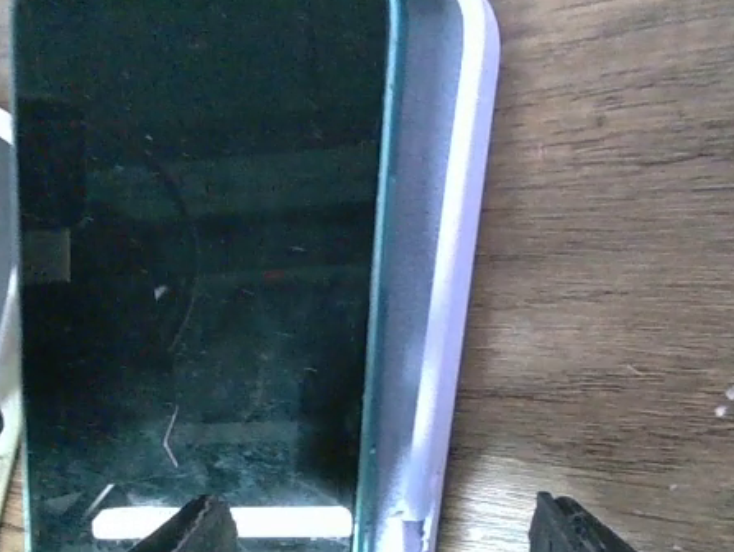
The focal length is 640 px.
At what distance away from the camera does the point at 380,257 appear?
10.0cm

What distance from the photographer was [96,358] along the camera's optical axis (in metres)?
0.118

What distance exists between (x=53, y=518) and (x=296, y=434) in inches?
2.28

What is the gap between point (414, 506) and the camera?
4.19 inches

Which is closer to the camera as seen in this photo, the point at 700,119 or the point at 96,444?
the point at 700,119

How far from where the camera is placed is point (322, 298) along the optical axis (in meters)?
0.104

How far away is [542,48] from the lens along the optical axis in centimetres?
10.2

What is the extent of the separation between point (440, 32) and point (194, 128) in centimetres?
4.3

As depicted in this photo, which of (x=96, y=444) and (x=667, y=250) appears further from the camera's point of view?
(x=96, y=444)

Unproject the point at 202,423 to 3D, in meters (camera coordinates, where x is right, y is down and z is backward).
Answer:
(-0.029, 0.026, -0.113)

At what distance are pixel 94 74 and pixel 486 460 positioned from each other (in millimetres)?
96

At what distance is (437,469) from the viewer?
10.7cm

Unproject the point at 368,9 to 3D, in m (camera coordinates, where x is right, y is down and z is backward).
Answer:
(0.000, -0.040, -0.097)

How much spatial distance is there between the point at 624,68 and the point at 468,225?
33mm

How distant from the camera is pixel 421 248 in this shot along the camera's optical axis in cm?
10.3

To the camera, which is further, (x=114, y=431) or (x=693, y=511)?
(x=114, y=431)

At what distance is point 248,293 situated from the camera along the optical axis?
4.24 inches

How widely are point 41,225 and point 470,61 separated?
0.082 metres

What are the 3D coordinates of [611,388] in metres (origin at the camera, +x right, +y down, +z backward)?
(0.039, 0.018, -0.100)

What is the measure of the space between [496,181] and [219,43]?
51 millimetres

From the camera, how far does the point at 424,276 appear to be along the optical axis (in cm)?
10.3
